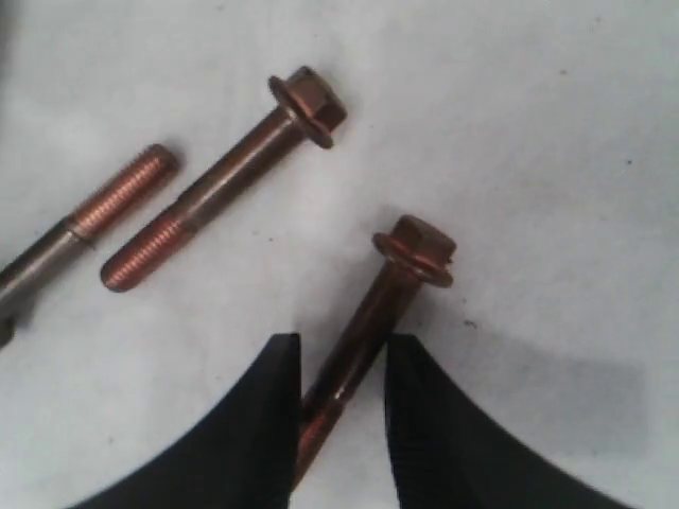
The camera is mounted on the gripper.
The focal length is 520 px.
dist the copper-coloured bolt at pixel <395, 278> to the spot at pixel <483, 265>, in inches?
1.0
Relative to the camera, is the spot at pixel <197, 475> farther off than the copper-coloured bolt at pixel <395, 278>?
no
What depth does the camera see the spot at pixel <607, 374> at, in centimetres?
12.6
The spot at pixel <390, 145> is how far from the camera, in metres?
0.129
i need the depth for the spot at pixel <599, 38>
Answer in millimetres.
122
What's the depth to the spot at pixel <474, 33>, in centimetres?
12.5
